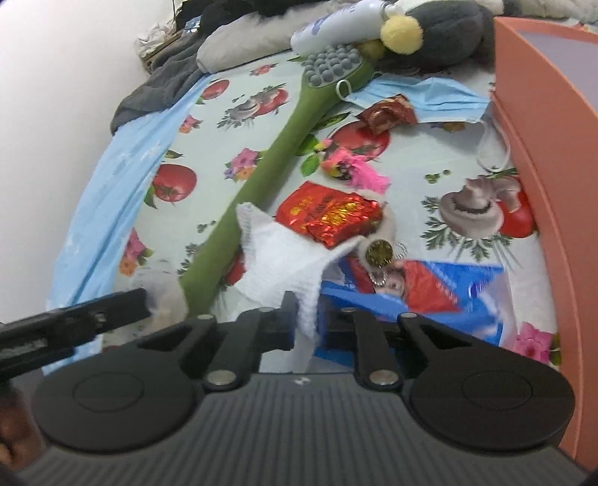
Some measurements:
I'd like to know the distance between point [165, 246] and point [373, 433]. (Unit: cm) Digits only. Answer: 30.9
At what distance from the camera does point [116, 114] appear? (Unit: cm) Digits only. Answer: 70.2
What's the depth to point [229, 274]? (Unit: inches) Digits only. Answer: 10.2
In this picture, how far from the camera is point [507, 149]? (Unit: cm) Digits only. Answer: 21.3
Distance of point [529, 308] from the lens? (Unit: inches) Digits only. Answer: 5.8
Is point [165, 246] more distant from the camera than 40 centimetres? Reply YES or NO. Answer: NO.
